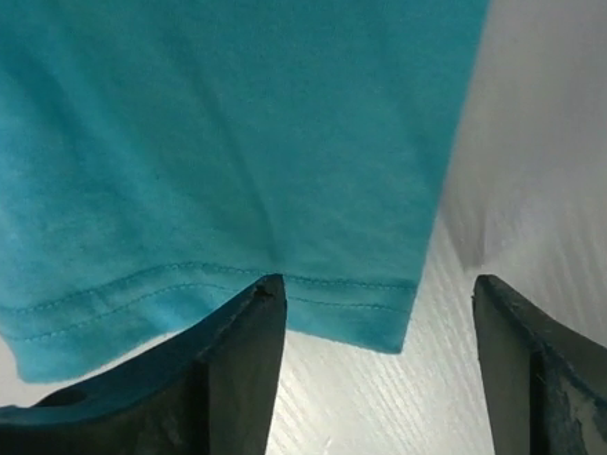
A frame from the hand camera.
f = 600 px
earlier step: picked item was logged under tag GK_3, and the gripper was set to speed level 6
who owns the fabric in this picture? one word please unknown
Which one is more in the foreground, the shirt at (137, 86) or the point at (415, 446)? The shirt at (137, 86)
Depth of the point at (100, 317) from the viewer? Roughly 155 millimeters
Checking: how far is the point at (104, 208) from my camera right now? Roughly 146 millimeters
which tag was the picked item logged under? it was tag GK_3
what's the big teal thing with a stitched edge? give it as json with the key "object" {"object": "piece of fabric, maybe a garment"}
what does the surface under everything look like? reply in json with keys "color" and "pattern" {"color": "pale, whitish grey", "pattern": "plain"}
